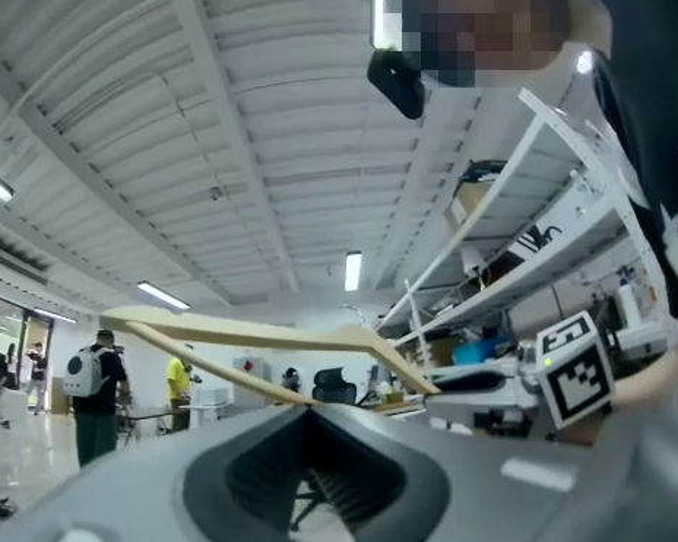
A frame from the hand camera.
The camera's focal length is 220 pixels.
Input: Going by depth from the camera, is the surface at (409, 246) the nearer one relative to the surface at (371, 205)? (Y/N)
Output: N.
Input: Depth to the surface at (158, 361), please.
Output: 3.09 meters.
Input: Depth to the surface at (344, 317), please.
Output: 3.87 meters.
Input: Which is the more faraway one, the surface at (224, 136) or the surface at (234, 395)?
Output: The surface at (234, 395).
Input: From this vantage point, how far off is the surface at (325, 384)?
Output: 1.75 meters.
